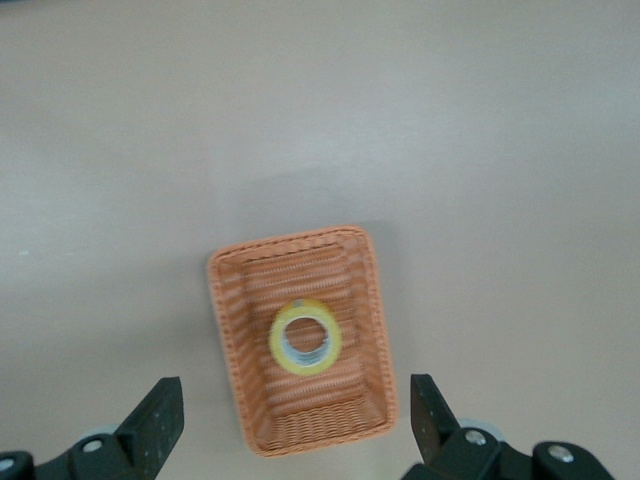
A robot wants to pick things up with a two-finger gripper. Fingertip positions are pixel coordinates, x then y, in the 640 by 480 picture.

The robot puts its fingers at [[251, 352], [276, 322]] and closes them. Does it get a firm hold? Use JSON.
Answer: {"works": false, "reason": "finger_hits_object"}

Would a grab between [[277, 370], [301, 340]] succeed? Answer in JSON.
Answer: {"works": true}

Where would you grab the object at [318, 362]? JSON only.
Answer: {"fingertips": [[265, 335], [292, 335]]}

